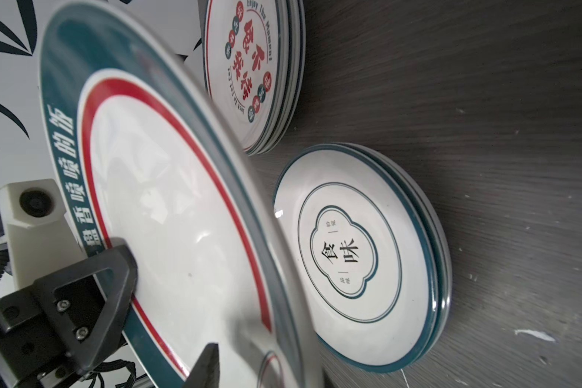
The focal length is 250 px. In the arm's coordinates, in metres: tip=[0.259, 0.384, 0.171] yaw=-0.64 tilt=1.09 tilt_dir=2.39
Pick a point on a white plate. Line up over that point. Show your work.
White plate: pixel (342, 206)
Where the gripper would land: (439, 272)
Offset right in the image ≈ -0.079 m
Offset up in the image ≈ 0.014 m
Image right, in the arm's axes = (cos(yaw), sin(yaw)) = (cos(-0.64), sin(-0.64)) = (0.802, -0.597)
Image up, in the arm's axes = (-sin(yaw), cos(yaw)) = (0.597, 0.802)
Move = offset right × image right + offset up × image up = -0.079 × (0.802, -0.597) + 0.014 × (0.597, 0.802) = (-0.055, 0.058) m
Goal = tip + move = (0.259, 0.384) + (-0.055, 0.058) = (0.204, 0.442) m
Length of the move = √((-0.055)² + 0.058²) = 0.080 m
Lined up before the move (within 0.02 m)? 0.080 ≥ 0.02, so no
